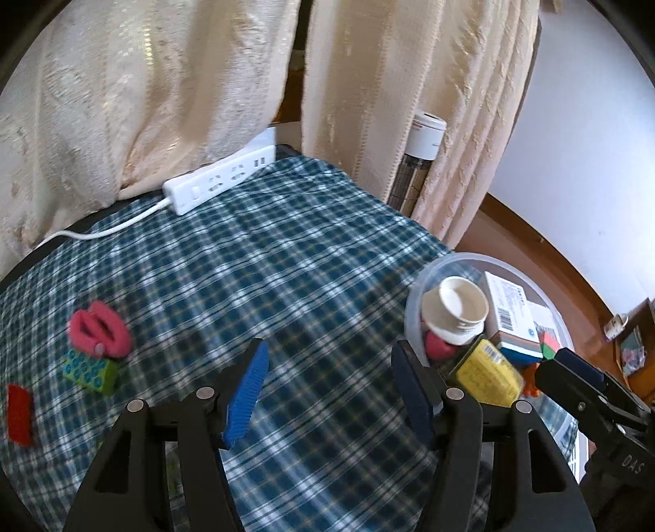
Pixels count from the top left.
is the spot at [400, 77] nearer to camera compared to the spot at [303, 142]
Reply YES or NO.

YES

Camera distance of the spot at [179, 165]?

around 25.6 centimetres

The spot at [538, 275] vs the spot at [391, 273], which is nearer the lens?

the spot at [391, 273]

